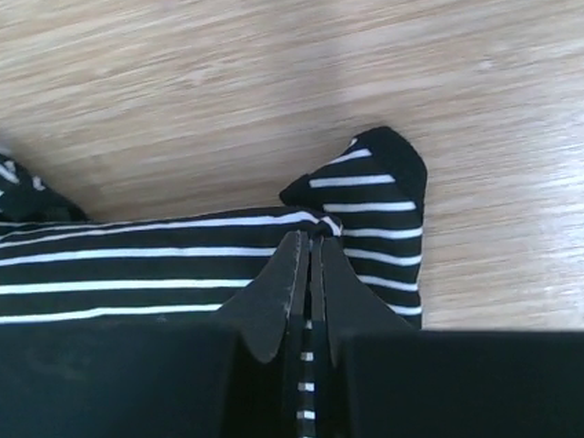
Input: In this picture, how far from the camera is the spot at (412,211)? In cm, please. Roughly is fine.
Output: 17
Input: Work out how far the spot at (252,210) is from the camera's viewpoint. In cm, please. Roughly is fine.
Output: 18
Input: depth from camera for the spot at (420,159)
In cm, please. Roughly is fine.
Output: 18
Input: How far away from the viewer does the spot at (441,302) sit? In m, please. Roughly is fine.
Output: 0.19
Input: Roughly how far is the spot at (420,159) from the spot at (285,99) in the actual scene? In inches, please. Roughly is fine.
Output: 2
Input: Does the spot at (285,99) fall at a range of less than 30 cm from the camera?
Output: Yep
